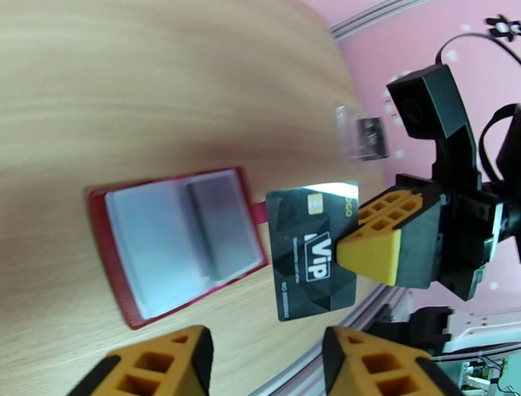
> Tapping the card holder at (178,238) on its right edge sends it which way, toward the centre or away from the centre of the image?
away from the centre
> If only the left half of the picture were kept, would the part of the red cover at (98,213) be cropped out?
no
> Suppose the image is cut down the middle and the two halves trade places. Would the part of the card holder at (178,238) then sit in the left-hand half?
no
